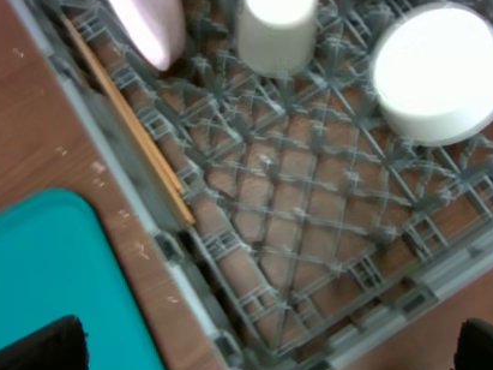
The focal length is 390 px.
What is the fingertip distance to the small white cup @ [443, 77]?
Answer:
Close to 289 millimeters.
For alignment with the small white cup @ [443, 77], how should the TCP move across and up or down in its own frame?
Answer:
Move 138 millimeters right and 28 millimeters up.
